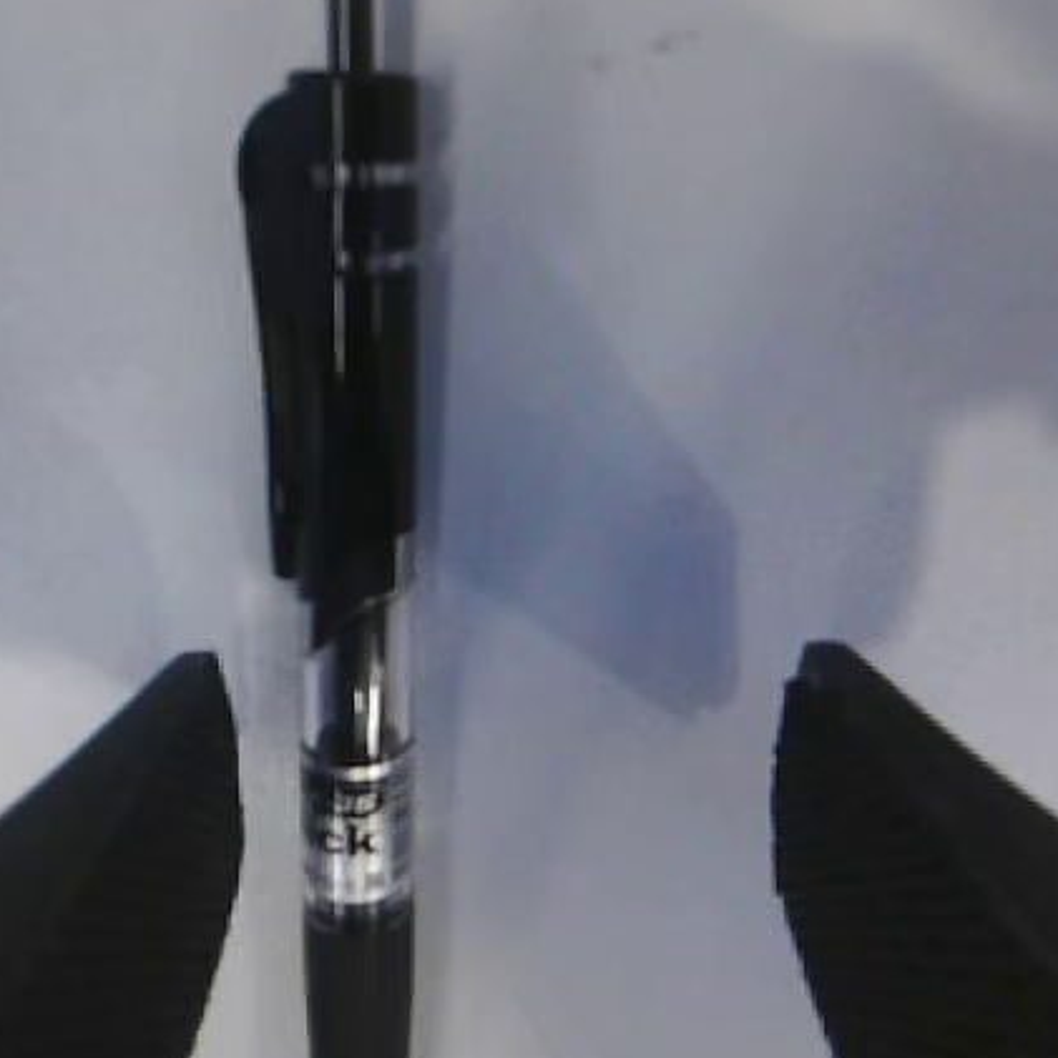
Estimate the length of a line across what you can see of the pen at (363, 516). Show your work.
Physical span ≈ 1.4 cm
Edge pixels: (270, 516), (415, 516)
Apparent span = 415 - 270 = 145 px
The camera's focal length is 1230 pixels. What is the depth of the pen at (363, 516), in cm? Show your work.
Distance = focal length × physical span / apparent span = 1230 × 1.4 / 145 = 11.9 cm
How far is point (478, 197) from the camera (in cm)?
11.6
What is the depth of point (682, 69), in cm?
11.3
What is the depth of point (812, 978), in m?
0.110
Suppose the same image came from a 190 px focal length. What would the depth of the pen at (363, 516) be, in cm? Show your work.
Distance = focal length × physical span / apparent span = 190 × 1.4 / 145 = 1.8 cm
